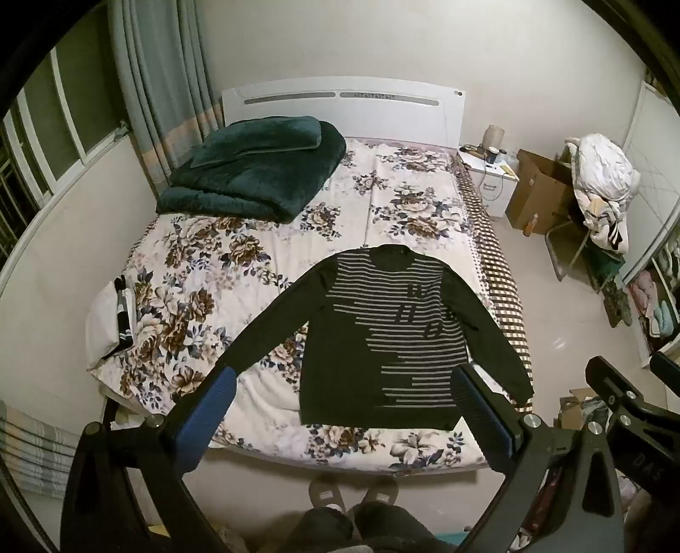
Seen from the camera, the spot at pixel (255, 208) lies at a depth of 99.6 centimetres.
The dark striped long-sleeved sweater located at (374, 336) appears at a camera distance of 73.0 centimetres.
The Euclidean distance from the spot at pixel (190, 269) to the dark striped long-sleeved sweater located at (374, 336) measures 72.1 centimetres.
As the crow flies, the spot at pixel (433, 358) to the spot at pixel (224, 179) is 107.8 centimetres.
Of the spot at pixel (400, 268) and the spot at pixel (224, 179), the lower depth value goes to the spot at pixel (400, 268).
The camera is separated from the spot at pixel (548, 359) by 113.8 centimetres.
